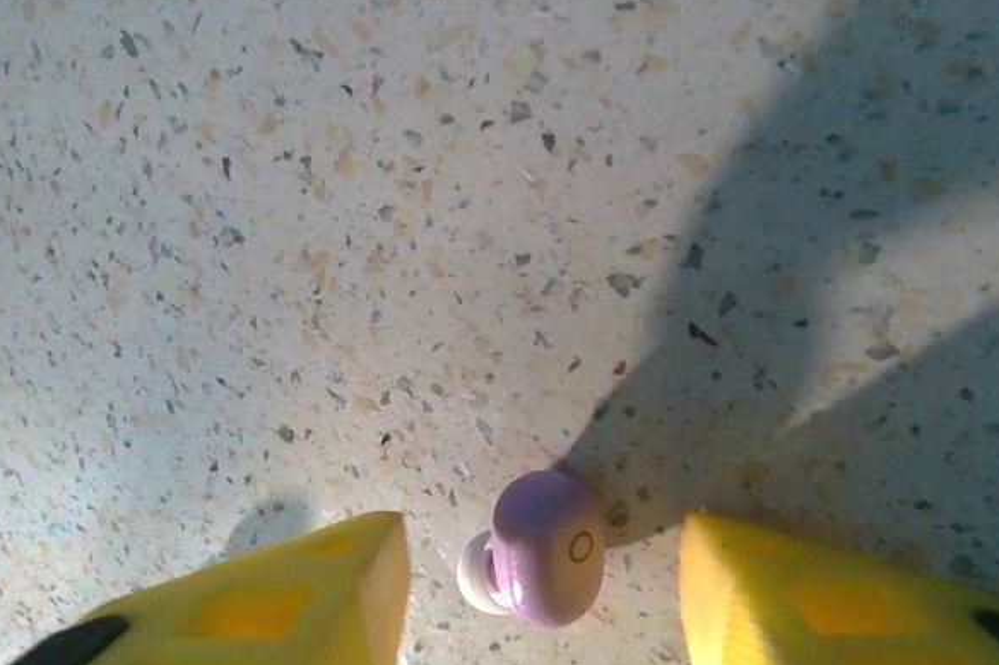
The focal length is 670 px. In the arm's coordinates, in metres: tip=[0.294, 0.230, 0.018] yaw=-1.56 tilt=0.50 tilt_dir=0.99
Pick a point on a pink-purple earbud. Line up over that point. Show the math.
Pink-purple earbud: pixel (549, 544)
Spot straight below the gripper: (542, 546)
Gap right in the image ~ 0.003 m
Gap up in the image ~ 0.003 m
Image right, in the arm's axes = (cos(yaw), sin(yaw)) = (cos(-1.56), sin(-1.56)) = (0.011, -1.000)
Image up, in the arm's axes = (-sin(yaw), cos(yaw)) = (1.000, 0.011)
Move = gap right * image right + gap up * image up = 0.003 * (0.011, -1.000) + 0.003 * (1.000, 0.011) = (0.003, -0.003) m
Target = tip + move = (0.294, 0.230) + (0.003, -0.003) = (0.297, 0.227) m
Length of the move = sqrt(0.003**2 + (-0.003)**2) = 0.004 m
Already lined up (within 0.02 m)? 0.004 < 0.02, so yes
